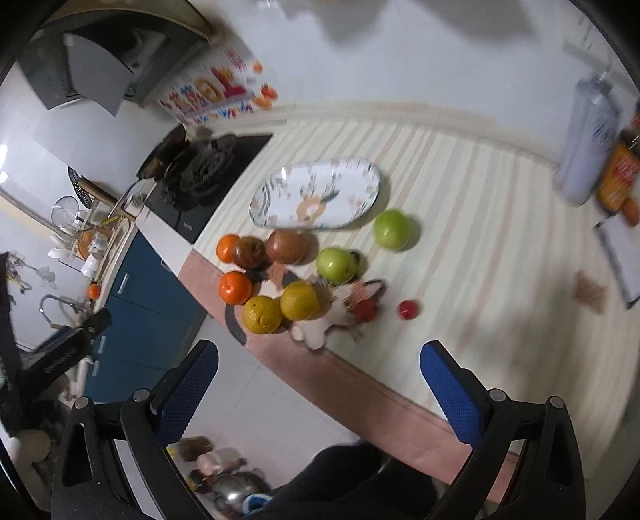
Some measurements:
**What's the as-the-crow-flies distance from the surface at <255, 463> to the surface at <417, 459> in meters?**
1.26 m

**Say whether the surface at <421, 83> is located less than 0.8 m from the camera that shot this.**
yes

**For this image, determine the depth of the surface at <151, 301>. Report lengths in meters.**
1.21 m

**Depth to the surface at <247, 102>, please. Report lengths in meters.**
0.66 m

